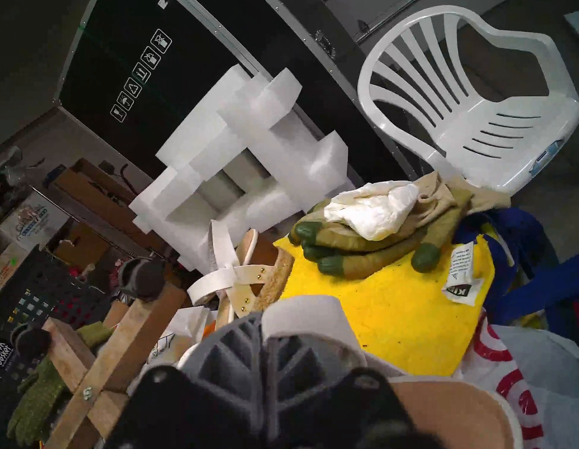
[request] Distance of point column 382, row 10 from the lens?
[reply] About 96.0 in.
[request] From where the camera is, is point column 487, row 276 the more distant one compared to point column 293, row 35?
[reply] No.
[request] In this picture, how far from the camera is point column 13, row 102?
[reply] About 83.4 in.
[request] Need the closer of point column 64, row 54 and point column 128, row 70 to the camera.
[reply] Point column 128, row 70.
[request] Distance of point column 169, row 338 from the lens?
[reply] About 15.0 in.
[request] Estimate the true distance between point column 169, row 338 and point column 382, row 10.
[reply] About 121.9 in.
